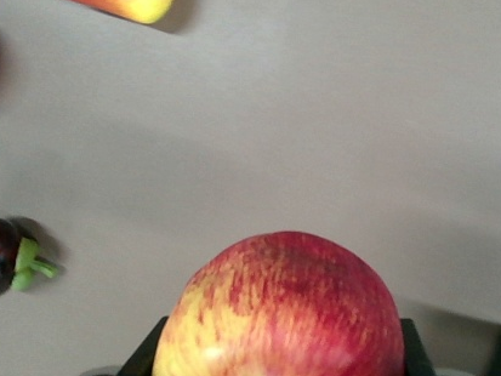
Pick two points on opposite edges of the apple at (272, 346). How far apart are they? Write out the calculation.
Actual size: about 6.2 cm
Endpoints: (158, 346), (403, 346)
Size in the image = 403 - 158 = 245 px
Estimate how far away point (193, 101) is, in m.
0.346
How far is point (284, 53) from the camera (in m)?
0.334
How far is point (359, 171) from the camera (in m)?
0.342
